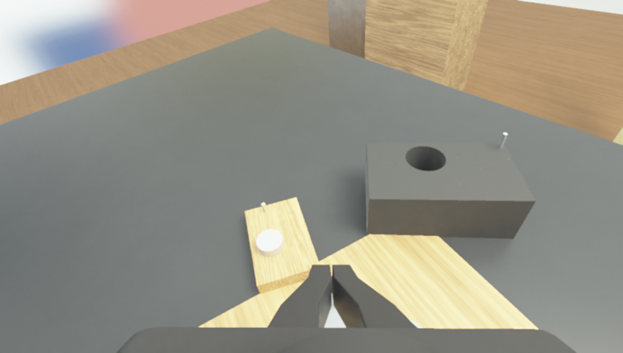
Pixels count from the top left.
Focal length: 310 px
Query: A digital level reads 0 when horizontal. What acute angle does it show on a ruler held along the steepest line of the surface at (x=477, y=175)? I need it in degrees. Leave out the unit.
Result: 0
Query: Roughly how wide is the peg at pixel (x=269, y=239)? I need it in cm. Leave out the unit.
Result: 3.0
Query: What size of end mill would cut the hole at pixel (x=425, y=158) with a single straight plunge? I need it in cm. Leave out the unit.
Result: 4.7
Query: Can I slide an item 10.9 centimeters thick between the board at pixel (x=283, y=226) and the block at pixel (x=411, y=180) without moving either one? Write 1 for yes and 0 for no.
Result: 0
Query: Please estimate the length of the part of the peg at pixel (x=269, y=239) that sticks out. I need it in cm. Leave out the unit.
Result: 1.2
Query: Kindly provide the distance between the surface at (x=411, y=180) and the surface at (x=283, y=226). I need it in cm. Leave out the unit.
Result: 16.0
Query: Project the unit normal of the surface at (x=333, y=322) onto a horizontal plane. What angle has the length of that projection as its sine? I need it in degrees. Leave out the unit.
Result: 0
